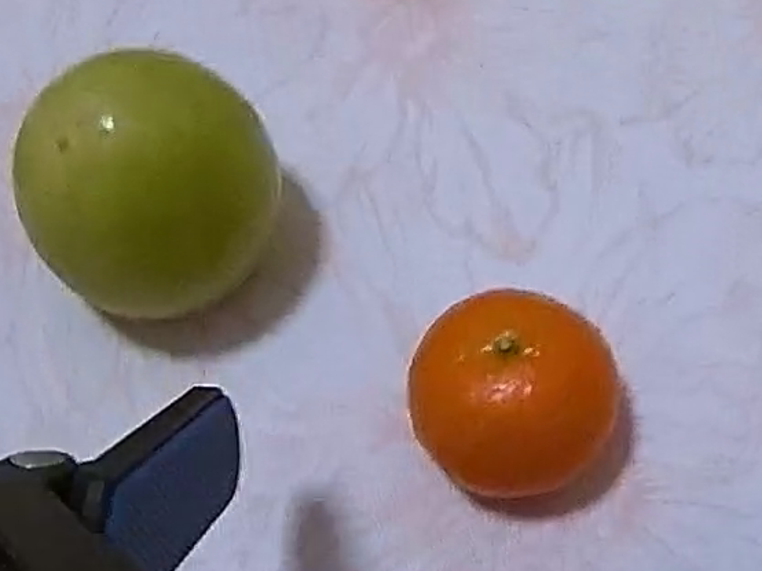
Does the small orange near [512, 391] fit in 2 centimetres of space side to side?
Answer: no
